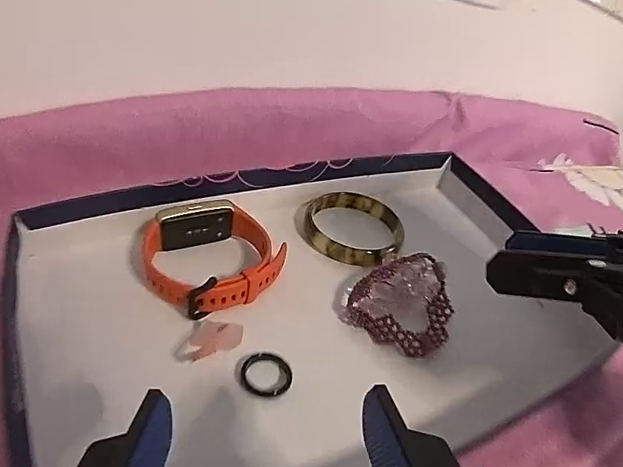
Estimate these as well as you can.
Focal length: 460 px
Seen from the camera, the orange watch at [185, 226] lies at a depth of 23.9cm.
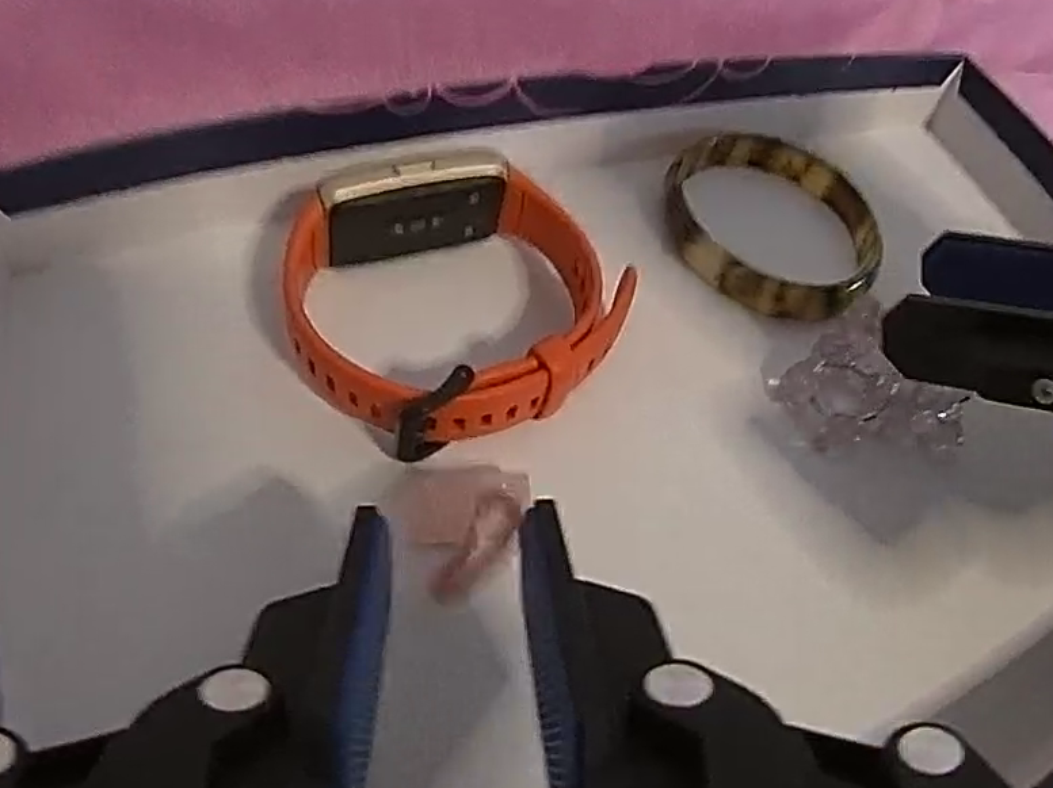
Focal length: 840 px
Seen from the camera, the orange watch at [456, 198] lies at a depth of 18.1cm.
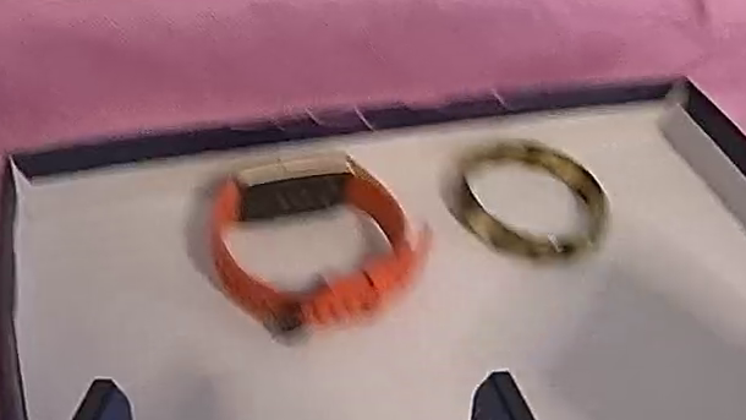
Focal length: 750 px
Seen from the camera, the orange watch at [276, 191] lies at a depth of 26.1cm.
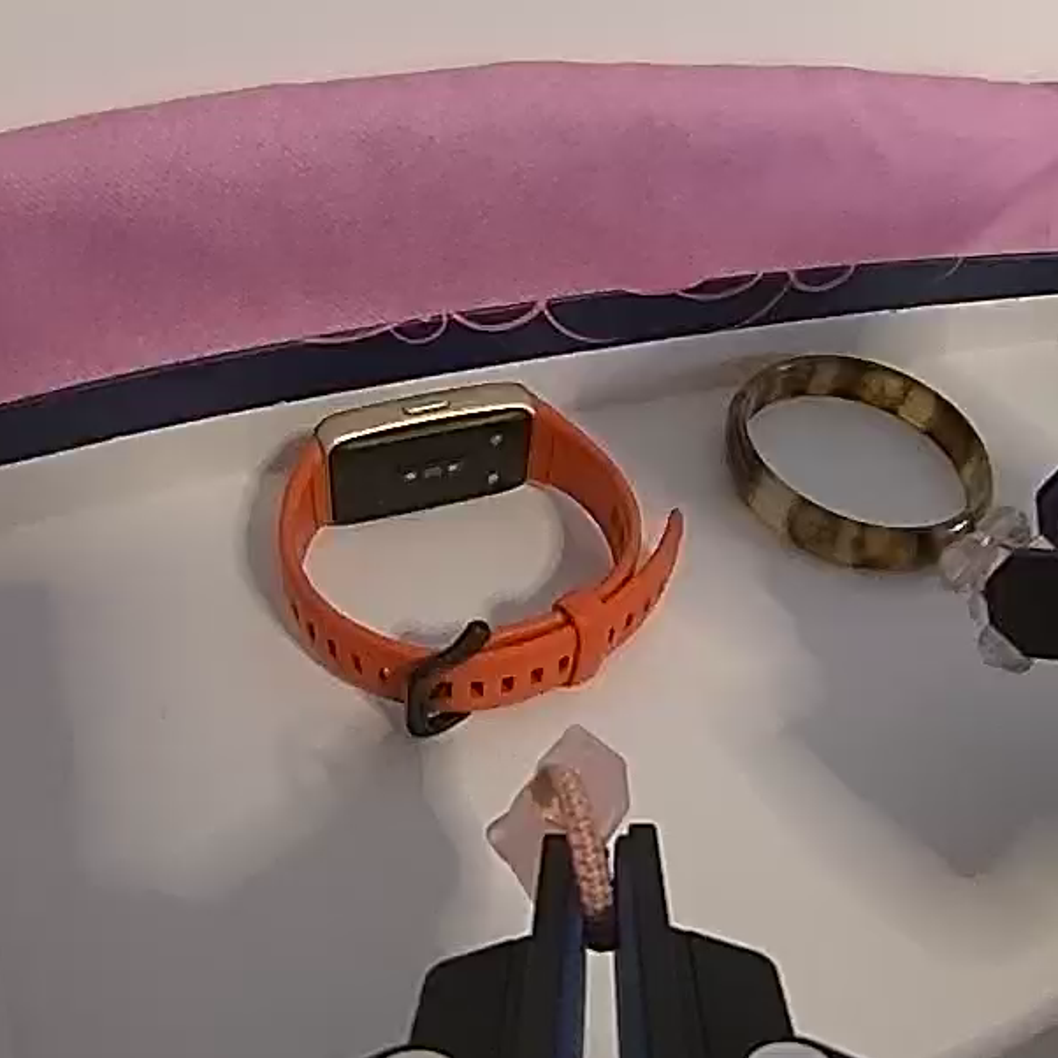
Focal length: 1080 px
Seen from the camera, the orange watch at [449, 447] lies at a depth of 20.5cm.
